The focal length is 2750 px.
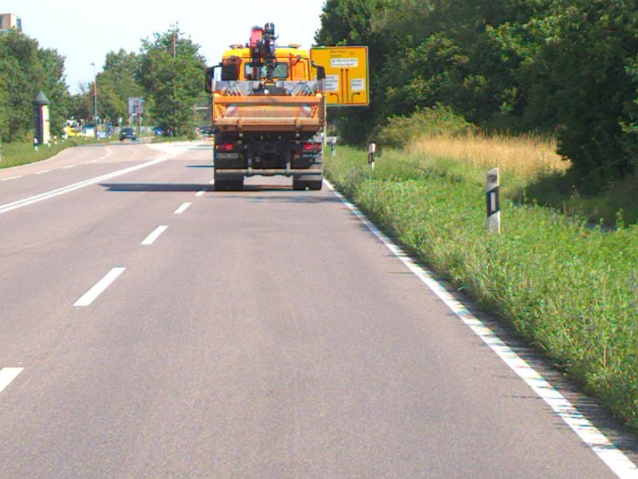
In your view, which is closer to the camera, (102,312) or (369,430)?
(369,430)

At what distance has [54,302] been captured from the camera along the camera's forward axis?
23138 mm

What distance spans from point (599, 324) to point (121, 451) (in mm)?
5182

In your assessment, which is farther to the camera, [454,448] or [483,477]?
[454,448]

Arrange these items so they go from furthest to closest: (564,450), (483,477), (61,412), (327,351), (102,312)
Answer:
(102,312)
(327,351)
(61,412)
(564,450)
(483,477)

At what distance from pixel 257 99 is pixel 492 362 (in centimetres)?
4319

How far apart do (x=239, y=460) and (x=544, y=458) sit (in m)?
1.39

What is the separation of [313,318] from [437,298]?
2667 mm

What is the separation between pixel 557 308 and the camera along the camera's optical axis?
19.0 metres

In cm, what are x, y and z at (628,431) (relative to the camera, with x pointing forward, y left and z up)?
(1365, -153, -94)

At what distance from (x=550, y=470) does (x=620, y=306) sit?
4.62 metres

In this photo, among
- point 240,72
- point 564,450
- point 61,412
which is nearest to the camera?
point 564,450

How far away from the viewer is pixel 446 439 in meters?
13.2

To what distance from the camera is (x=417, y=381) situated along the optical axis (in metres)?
16.1

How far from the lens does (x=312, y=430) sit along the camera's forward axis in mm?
13515

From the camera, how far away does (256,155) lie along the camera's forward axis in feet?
201

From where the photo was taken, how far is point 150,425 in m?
13.8

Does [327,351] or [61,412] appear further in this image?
[327,351]

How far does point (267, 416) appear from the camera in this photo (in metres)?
14.3

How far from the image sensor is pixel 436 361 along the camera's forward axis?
57.2ft

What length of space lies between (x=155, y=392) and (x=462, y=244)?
13361 mm

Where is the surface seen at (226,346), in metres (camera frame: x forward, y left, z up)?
(18.69, 0.63, -0.72)

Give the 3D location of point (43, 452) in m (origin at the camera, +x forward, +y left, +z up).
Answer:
(12.68, 1.27, -0.97)
